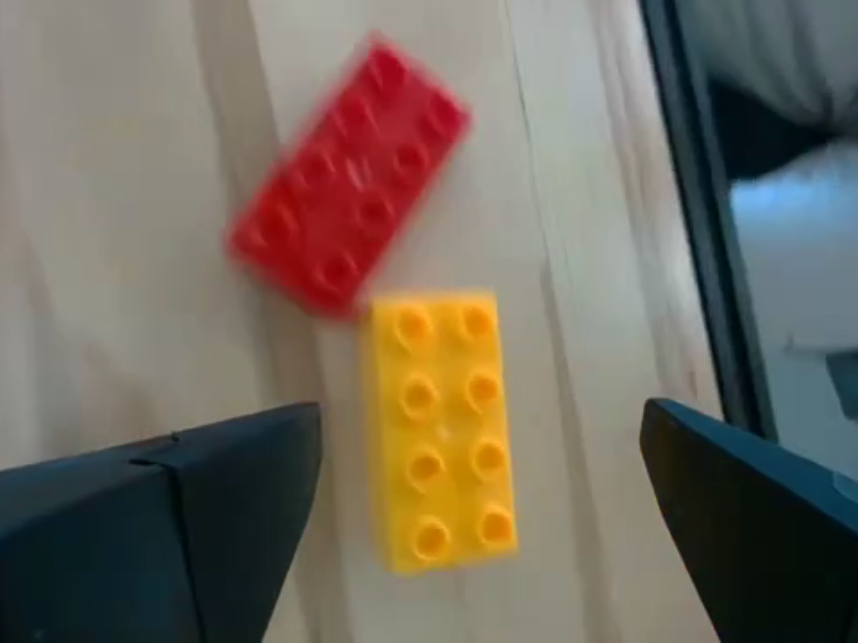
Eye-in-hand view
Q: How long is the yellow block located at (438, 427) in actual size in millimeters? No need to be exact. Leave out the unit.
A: 60
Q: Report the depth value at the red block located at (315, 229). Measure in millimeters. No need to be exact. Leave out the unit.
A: 128
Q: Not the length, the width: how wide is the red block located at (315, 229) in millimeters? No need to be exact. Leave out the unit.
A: 29
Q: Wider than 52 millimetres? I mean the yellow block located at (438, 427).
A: No.
